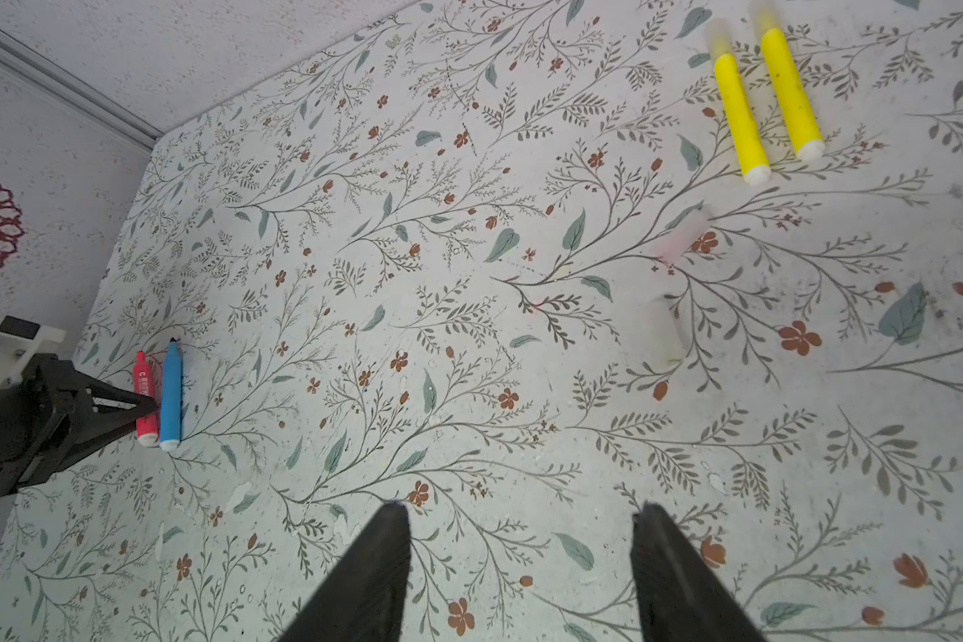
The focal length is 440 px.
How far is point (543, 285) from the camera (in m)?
0.325
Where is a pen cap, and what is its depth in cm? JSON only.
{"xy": [716, 30], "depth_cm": 33.0}
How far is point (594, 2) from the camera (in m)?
0.409
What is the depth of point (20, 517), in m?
0.510
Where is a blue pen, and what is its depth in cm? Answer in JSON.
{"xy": [173, 366], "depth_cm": 47.3}
